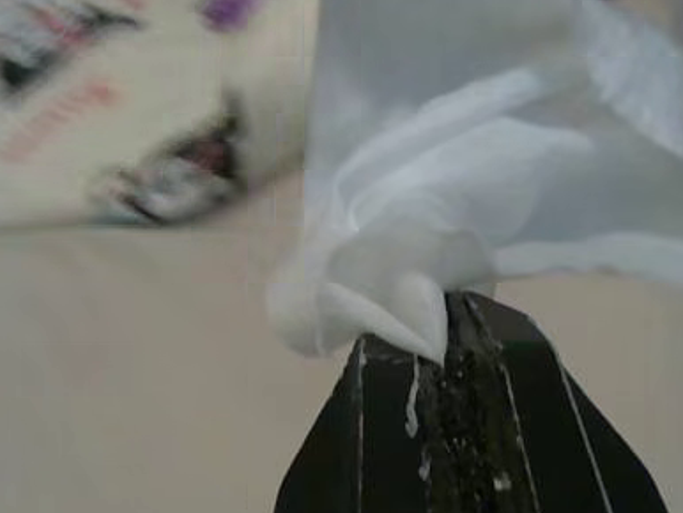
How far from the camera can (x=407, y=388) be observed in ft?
0.247

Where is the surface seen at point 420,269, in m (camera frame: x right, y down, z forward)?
(0.010, 0.002, 0.092)

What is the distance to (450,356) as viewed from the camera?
0.080 m

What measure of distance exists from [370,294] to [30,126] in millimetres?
825

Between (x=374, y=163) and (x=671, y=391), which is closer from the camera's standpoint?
(x=374, y=163)

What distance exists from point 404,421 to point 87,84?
84.2 centimetres

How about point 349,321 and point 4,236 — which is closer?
point 349,321

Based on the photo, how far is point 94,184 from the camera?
0.737 meters

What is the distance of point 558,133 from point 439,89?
22mm

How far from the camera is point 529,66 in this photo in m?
0.117

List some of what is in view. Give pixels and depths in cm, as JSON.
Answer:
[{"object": "crumpled white tissue", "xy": [485, 168], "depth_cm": 10.8}]

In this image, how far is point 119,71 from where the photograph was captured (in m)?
0.826

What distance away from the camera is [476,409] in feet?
0.235

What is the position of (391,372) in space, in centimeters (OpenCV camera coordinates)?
(0.5, 1.2, 7.7)

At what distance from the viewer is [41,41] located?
35.87 inches

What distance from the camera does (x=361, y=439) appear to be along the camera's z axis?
7.0 cm

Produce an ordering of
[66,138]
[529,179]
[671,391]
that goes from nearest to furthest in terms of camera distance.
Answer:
1. [529,179]
2. [671,391]
3. [66,138]

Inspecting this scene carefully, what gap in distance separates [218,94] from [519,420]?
27.05 inches
